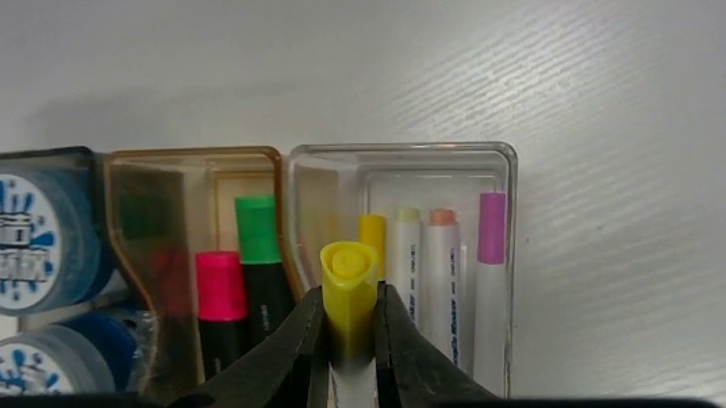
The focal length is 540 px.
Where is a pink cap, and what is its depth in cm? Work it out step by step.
Location: (218, 278)
Edge pixels: (220, 251), (222, 320)
Size in the image = √((222 − 220)² + (320 − 251)²) = 69 px
Real size ≈ 3.4 cm
Distance = focal length × real size / size in the image = 540 × 3.4 / 69 = 26.6 cm
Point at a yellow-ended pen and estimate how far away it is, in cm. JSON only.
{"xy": [350, 264], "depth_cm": 11.8}
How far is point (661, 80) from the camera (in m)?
0.216
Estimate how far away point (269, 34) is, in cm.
26.2
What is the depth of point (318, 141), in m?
0.259
